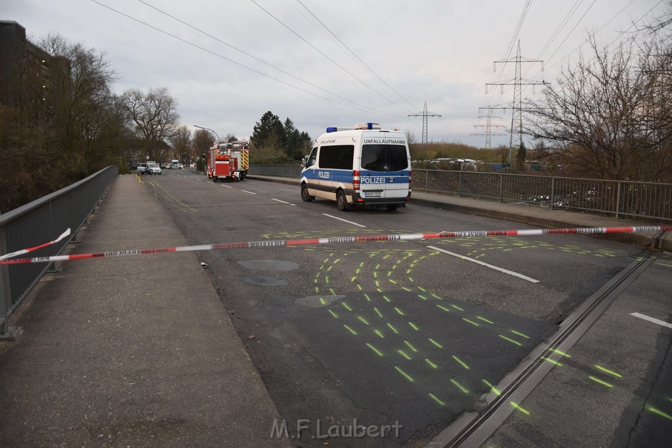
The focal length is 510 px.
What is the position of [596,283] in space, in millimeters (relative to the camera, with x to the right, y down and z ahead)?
(3674, 834, 7164)

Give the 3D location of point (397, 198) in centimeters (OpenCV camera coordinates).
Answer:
(189, -79, 1564)

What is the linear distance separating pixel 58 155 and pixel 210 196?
2186cm

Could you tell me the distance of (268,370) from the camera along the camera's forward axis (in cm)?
420

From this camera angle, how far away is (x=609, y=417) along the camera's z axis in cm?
349

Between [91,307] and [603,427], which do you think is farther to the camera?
[91,307]

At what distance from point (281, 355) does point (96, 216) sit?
12.0 meters

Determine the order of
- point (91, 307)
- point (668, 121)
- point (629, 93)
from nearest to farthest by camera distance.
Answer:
1. point (91, 307)
2. point (668, 121)
3. point (629, 93)

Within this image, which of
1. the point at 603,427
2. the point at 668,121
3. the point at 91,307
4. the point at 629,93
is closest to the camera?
the point at 603,427

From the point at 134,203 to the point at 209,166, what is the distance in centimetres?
2449

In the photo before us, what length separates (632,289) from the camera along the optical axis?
683 cm

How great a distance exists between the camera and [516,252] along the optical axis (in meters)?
9.30

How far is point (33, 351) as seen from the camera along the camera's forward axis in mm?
4387

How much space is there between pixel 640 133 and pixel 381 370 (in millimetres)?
13038

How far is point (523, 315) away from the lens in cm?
565

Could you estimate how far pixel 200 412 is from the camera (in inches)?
137

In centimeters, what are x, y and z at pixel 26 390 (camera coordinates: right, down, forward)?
(-226, 122, 371)

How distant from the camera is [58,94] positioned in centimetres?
4388

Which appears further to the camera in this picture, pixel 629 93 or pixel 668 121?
pixel 629 93

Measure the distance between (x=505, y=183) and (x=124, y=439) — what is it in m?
16.6

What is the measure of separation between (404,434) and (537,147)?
1503 cm

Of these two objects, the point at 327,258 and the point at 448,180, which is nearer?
the point at 327,258

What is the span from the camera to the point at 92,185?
49.8 ft
